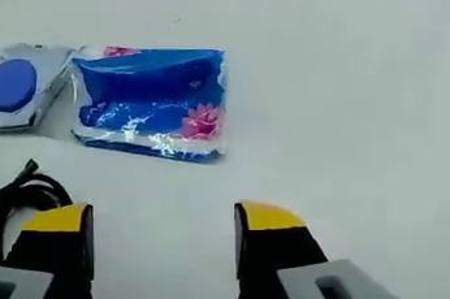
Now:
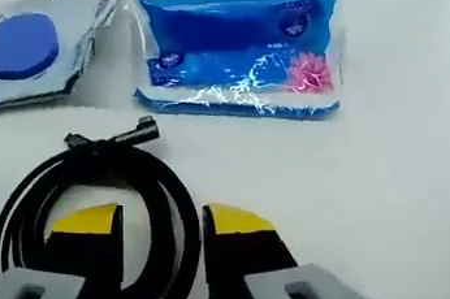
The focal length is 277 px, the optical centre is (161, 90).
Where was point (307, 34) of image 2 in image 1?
[207, 87]
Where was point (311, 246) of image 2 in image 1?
[165, 262]
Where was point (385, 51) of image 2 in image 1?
[306, 98]
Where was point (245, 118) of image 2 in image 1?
[146, 156]
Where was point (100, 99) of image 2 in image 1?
[54, 131]
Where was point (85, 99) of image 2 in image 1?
[45, 130]
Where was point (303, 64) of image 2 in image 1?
[199, 114]
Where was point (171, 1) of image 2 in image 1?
[97, 63]
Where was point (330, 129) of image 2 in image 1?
[211, 172]
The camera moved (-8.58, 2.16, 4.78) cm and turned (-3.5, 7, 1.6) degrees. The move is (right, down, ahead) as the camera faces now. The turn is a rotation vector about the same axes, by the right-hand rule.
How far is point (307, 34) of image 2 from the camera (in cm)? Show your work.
In image 1: (207, 87)
Lens distortion: too large to triangulate
Depth ≈ 15.6 cm
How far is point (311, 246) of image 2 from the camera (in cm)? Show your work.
In image 1: (165, 262)
Lens distortion: too large to triangulate
Depth ≈ 10.4 cm
